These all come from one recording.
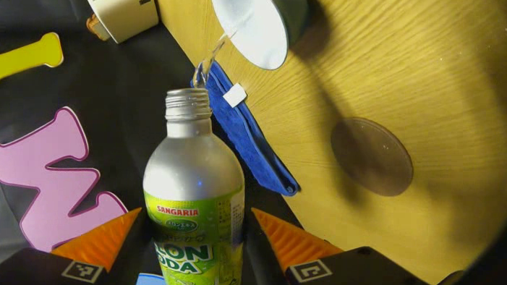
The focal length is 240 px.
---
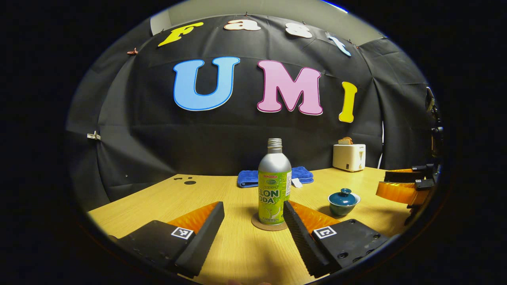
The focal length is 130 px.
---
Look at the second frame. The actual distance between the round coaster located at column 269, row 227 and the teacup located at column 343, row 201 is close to 168 mm.
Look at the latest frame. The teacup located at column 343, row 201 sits 187 mm from the camera.
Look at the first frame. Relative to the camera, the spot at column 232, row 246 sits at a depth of 127 mm.
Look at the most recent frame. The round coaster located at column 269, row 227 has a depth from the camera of 203 mm.
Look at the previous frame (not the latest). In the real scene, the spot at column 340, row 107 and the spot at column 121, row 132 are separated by 470 mm, point to point.
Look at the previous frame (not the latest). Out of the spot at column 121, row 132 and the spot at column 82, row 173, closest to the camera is the spot at column 82, row 173.
